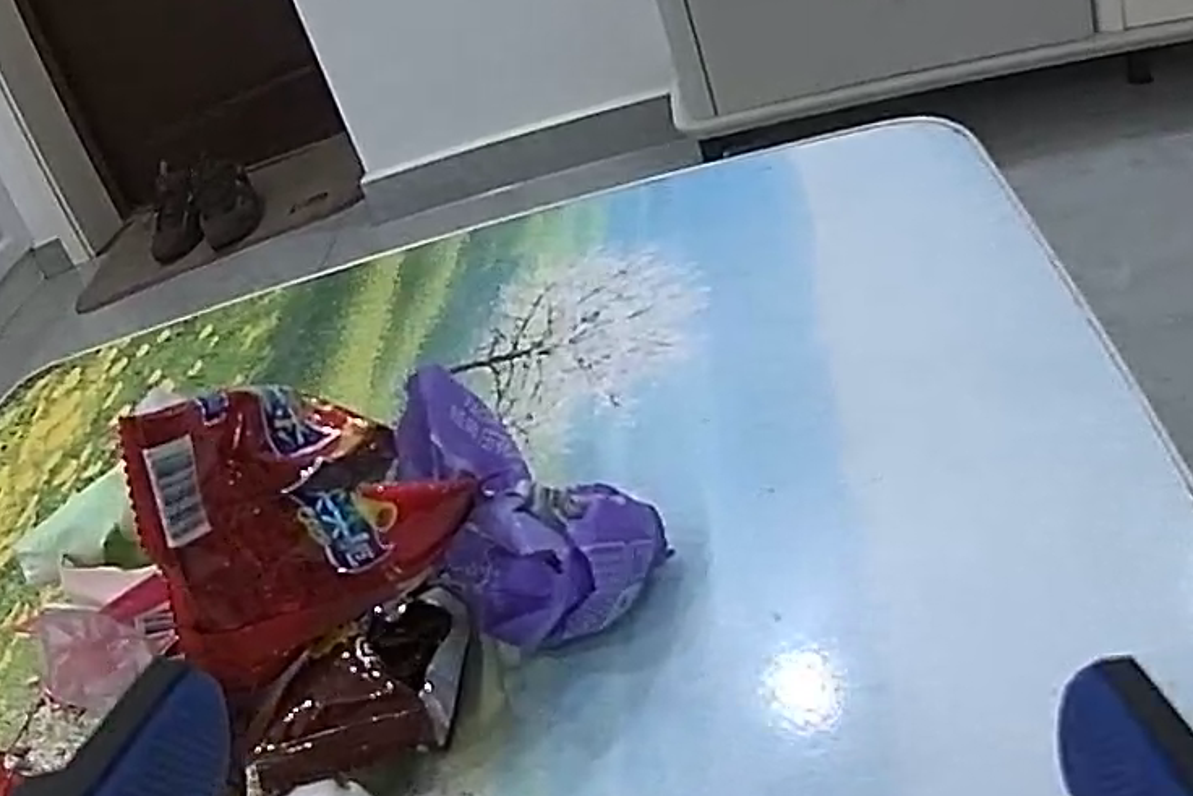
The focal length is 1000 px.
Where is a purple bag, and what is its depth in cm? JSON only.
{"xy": [545, 564], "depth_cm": 24.8}
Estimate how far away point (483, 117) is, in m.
1.69
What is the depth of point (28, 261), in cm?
222.0
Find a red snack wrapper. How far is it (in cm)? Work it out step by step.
Position in the image: (266, 521)
Edges: (258, 387), (348, 622)
Apparent span = √((348 - 258)² + (622 - 387)²) = 252 px
Actual span ≈ 6.1 cm
Depth = focal length · actual span / apparent span = 1000 · 6.1 / 252 = 24.2 cm
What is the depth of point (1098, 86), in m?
1.44
